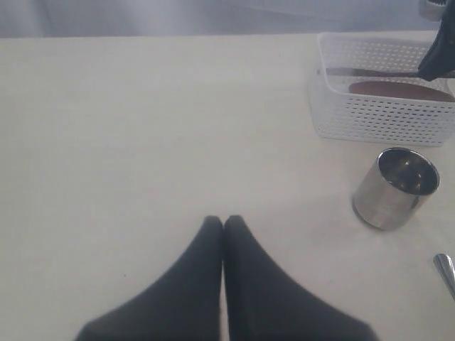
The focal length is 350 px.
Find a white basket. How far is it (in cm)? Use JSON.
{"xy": [343, 115], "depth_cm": 46.6}
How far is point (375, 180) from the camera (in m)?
0.380
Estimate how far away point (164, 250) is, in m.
0.388
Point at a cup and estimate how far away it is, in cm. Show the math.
Location: (402, 179)
Endpoints: (363, 220), (422, 156)
Span in the image = √((422 − 363)² + (220 − 156)²) = 87 px
True span ≈ 9.6 cm
Distance = focal length × true span / span in the image = 350 × 9.6 / 87 = 38.6 cm
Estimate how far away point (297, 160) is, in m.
0.484
